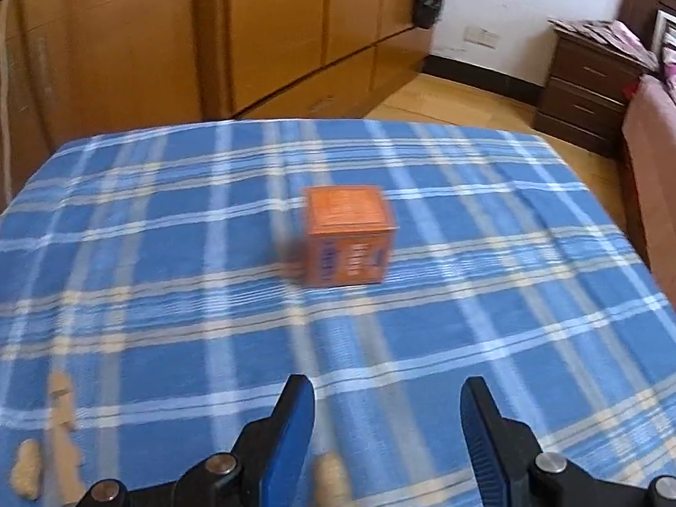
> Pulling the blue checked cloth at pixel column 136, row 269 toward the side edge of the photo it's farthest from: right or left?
Right.
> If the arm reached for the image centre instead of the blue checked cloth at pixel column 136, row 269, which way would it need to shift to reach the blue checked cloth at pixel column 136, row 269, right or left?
Left.
